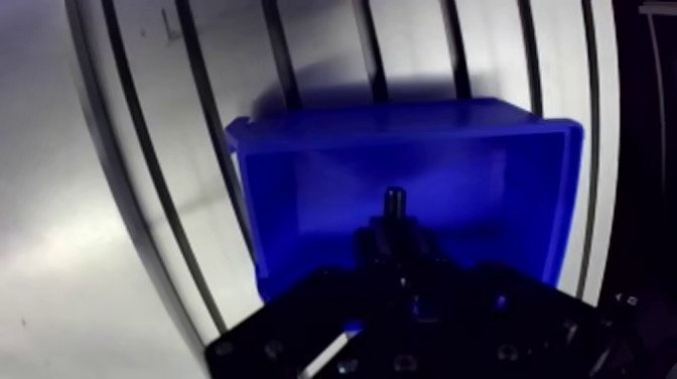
What's the camera depth reading for the point at (x=508, y=181)? Answer in a sentence.
Its depth is about 22.4 centimeters.
I want to know how far the point at (x=379, y=66) is from the camera. Answer in a sentence.
The depth is 21.8 centimeters.
How far into the scene is the point at (x=513, y=202), counting from the camera? Tell me briefly.
Close to 21.9 centimeters.
